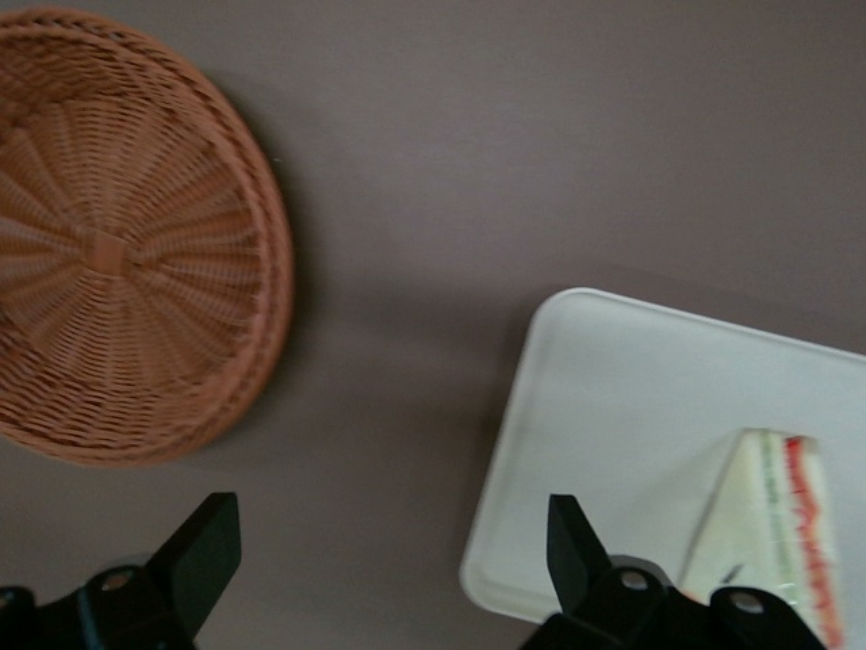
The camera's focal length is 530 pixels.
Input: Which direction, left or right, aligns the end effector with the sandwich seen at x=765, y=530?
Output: Right.
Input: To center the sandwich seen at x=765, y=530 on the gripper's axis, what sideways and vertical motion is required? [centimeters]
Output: Right by 23.3 cm; down by 11.0 cm.
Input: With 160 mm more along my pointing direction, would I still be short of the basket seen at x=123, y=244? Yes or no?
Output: Yes.
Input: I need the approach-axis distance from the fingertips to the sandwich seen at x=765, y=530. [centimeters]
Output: Approx. 16.8 cm.
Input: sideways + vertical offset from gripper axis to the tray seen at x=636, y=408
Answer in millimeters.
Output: Right by 158 mm; down by 39 mm.
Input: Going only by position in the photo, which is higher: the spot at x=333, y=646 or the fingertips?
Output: The fingertips.
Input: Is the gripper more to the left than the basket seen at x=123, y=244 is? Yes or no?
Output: No.
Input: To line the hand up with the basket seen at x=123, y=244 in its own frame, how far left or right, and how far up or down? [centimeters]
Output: Left by 21.3 cm; up by 7.9 cm.
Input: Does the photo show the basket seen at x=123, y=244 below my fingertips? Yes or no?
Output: No.
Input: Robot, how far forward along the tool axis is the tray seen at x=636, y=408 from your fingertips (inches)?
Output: Approx. 8.3 in.
